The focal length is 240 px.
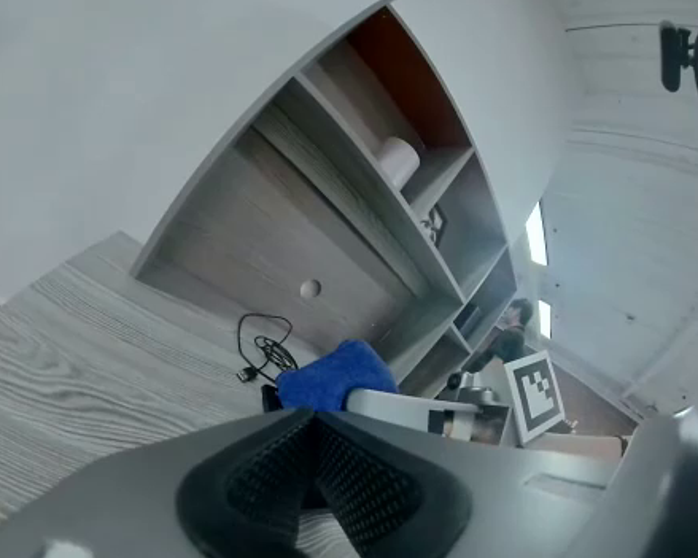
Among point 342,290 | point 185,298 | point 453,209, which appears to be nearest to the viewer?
point 185,298

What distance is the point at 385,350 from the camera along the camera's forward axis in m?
0.687

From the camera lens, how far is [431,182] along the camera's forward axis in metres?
0.462

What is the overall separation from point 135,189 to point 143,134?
9.9 centimetres

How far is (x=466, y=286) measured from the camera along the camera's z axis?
0.640m

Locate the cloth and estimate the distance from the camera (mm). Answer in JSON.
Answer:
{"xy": [328, 377], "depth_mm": 189}

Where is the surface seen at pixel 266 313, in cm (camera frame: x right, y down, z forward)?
(-18.1, 7.7, 50.2)

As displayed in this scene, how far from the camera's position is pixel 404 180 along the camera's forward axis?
0.436 meters

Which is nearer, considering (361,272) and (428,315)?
(361,272)

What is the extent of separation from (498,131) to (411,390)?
952 mm

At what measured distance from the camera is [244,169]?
0.379m

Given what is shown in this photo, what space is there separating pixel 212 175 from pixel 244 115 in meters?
0.158

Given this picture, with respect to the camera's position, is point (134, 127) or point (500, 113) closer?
point (134, 127)

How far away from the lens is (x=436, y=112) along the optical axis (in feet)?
1.387

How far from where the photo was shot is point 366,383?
0.635ft

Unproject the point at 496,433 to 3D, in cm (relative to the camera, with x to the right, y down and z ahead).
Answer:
(11.7, 11.5, 15.3)

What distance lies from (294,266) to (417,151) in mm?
393

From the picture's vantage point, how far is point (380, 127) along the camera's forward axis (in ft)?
1.576
